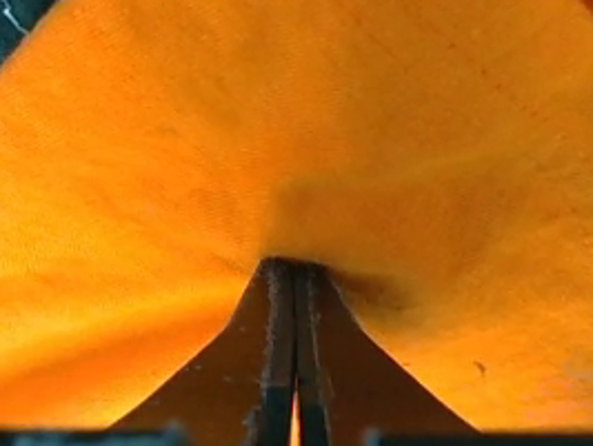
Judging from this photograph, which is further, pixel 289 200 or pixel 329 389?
pixel 289 200

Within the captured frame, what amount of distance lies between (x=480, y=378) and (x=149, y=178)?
0.066 metres

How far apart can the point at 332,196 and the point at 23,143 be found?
4.9 centimetres

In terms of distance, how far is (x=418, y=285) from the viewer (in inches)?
5.48

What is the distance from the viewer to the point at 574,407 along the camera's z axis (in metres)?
0.151

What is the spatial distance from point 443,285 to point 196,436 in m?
0.069

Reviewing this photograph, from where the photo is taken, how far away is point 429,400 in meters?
0.089

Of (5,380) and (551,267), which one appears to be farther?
(5,380)

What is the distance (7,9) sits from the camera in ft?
0.419

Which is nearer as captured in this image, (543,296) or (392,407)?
(392,407)

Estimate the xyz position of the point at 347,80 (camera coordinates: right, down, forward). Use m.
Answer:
(0.007, -0.019, 0.116)

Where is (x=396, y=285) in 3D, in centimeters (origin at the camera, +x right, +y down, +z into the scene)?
(1.6, 1.0, 14.0)

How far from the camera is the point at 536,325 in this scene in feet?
0.458

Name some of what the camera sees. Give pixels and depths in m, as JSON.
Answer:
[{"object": "hem", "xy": [474, 67], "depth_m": 0.111}]

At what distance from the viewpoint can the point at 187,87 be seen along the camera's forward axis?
123mm

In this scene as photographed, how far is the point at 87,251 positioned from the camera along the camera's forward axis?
0.149 m

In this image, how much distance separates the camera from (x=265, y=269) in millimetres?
137

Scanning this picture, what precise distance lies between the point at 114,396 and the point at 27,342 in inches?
0.80
